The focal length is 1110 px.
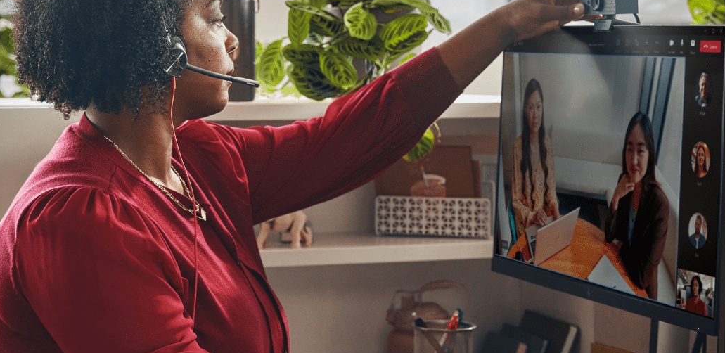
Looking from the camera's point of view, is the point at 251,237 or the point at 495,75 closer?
the point at 251,237

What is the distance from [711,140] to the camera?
1264 millimetres

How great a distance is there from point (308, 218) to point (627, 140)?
2.70 ft

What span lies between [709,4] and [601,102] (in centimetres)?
129

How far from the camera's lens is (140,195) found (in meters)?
1.25

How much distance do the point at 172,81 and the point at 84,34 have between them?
0.42ft

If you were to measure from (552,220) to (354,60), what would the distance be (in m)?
0.59

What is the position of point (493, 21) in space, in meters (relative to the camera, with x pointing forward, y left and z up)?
(1.56, -0.17, 0.21)

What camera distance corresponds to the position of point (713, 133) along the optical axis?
4.14ft

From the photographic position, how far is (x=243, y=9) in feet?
6.29

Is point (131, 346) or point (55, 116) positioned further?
point (55, 116)

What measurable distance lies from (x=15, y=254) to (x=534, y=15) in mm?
772

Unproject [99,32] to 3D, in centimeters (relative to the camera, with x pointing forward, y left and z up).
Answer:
(125, 30, 16)

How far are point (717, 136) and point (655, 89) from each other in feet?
0.36

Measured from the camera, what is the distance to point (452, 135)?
2143mm

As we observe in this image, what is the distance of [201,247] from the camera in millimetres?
1311

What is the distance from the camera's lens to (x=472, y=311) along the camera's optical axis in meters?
2.12

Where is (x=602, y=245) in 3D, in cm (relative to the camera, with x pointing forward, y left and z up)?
(143, -30, -9)

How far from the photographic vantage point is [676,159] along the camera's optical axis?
1.31m

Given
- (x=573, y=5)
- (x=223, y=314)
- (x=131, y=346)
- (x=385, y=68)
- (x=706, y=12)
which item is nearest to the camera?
(x=131, y=346)

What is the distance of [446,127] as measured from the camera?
7.02 ft

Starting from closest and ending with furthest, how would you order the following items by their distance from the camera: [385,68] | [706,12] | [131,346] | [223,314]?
[131,346], [223,314], [385,68], [706,12]

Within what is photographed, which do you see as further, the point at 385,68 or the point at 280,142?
the point at 385,68
